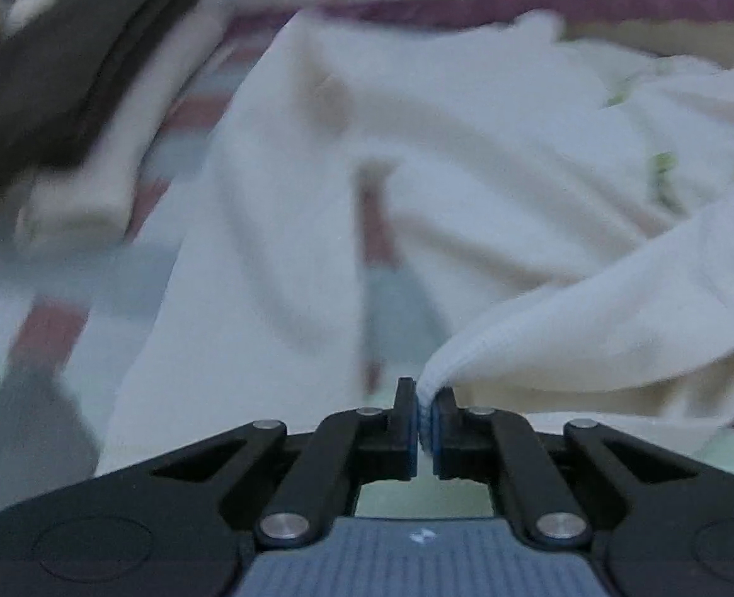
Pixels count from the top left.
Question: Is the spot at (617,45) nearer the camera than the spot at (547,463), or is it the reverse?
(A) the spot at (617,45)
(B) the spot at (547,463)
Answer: B

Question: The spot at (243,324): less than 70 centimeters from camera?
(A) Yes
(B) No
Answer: A

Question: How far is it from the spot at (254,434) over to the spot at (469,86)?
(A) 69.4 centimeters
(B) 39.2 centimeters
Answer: B

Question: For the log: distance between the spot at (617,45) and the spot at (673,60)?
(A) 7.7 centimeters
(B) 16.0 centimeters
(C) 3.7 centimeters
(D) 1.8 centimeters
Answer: A

